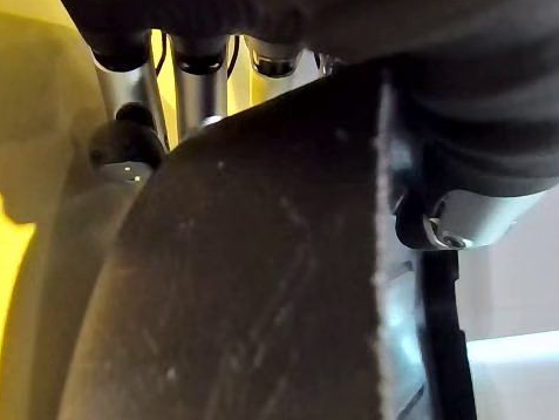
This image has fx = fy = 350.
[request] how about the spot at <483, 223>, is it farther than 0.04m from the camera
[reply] yes
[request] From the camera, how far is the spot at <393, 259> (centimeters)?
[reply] around 10.2cm
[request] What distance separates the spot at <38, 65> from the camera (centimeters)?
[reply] around 9.7cm
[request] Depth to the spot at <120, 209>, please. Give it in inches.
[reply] around 4.7in
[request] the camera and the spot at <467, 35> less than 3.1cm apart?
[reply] no
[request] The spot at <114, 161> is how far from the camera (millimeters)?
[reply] around 104mm
